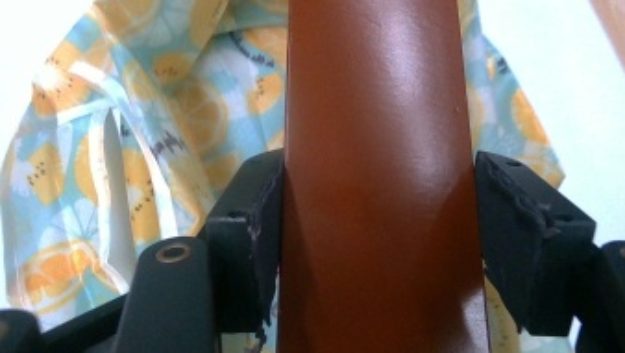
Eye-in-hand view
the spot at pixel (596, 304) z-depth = 6.2 centimeters
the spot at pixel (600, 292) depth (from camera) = 6.0 centimeters
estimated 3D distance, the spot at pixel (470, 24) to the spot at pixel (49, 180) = 21.8 centimeters
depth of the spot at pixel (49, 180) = 20.6 centimeters
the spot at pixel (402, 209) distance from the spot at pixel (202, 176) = 10.1 centimeters
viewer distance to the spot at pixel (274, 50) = 24.3 centimeters
